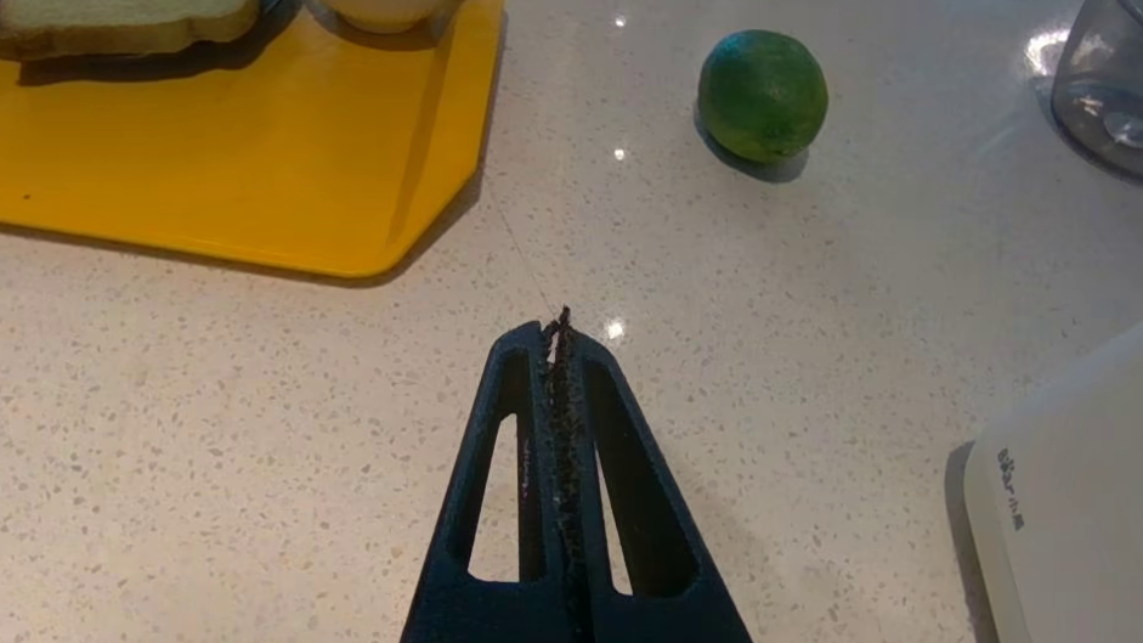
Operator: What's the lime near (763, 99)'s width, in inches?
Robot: 2.6 in
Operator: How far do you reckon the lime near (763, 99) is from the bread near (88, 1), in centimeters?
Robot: 35.9 cm
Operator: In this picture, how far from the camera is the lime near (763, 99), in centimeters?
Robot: 41.2 cm
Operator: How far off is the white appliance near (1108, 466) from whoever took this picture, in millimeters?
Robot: 266 mm
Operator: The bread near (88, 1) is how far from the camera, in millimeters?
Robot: 410 mm
